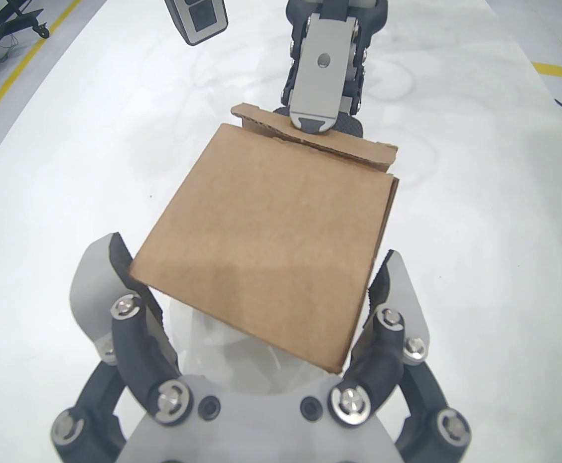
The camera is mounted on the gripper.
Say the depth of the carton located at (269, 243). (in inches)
3.7in.
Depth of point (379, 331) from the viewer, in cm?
7.9cm.
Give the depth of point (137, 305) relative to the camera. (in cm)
7.5cm.
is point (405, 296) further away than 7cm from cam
Yes.
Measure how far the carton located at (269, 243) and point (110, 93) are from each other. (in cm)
28.0cm.
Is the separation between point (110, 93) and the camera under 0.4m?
Yes.
